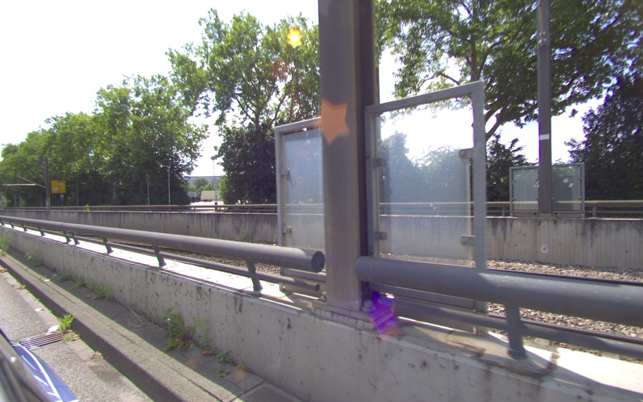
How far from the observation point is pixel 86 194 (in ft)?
217

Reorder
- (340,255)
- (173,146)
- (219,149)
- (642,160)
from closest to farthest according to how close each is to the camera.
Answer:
(340,255)
(642,160)
(219,149)
(173,146)

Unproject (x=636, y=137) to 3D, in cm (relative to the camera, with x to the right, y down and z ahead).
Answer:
(1354, -266, 1497)

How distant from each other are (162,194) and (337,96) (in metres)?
46.3

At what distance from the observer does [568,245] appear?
8241 mm

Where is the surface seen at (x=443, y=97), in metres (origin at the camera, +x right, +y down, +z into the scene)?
(0.67, -0.55, 1.91)

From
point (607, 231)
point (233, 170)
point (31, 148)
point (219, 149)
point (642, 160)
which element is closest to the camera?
point (607, 231)

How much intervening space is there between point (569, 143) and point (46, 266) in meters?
21.0

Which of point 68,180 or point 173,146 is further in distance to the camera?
point 68,180

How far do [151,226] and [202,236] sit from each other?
5.94 metres

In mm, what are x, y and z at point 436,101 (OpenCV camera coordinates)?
(645, -544, 1942)

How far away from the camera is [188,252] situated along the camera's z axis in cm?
1307

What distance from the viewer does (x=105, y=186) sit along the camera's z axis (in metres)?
62.7

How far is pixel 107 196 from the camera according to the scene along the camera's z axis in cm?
6128

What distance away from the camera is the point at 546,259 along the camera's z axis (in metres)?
8.54

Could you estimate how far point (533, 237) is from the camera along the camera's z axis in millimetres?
8687

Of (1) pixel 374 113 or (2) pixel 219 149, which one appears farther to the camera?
(2) pixel 219 149

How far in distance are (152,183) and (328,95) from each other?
4724 cm

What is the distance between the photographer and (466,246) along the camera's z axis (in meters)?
9.70

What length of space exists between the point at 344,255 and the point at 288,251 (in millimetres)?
2425

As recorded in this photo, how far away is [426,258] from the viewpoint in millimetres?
9875

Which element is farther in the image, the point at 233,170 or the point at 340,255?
the point at 233,170

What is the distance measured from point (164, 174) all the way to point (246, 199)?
1599 centimetres
